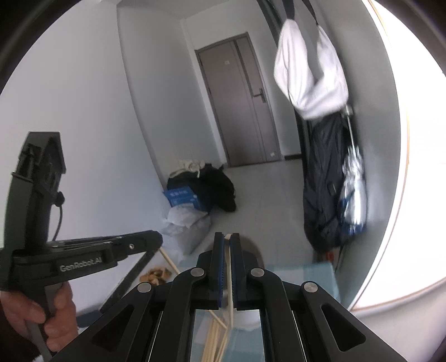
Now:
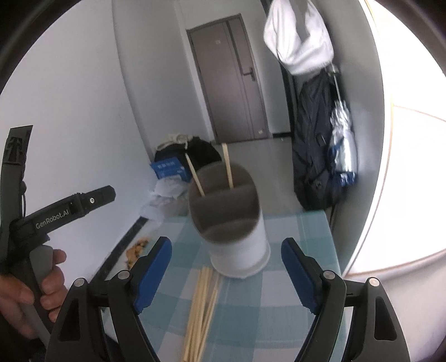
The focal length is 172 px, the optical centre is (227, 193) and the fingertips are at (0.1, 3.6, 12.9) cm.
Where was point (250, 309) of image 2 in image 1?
[254, 355]
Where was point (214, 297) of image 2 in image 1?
[224, 343]
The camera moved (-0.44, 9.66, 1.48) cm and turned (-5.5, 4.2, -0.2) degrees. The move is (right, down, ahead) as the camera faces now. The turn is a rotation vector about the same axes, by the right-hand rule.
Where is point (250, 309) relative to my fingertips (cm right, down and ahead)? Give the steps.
Match in image 1: (254, 355)
Lens distortion: too large to triangulate
Depth ≈ 22.5 cm
Right of the camera ≈ 3.7 cm
Down from the camera ≈ 18.4 cm
From the fingertips = (right, down, depth) - fingertips = (3.7, 18.4, 22.5) - (0.1, 3.6, 12.9) = (3.6, 14.8, 9.6) cm
Is that point where the fingertips would close? no
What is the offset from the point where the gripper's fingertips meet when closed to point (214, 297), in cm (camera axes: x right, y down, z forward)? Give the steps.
Match in image 1: (224, 343)
Lens distortion: too large to triangulate
Depth ≈ 25.7 cm
Right of the camera ≈ -2.2 cm
Down from the camera ≈ 18.0 cm
From the fingertips = (right, down, depth) - fingertips = (-2.2, 18.0, 25.7) - (0.1, 3.6, 12.9) = (-2.3, 14.4, 12.8) cm
Is that point where the fingertips would close? no
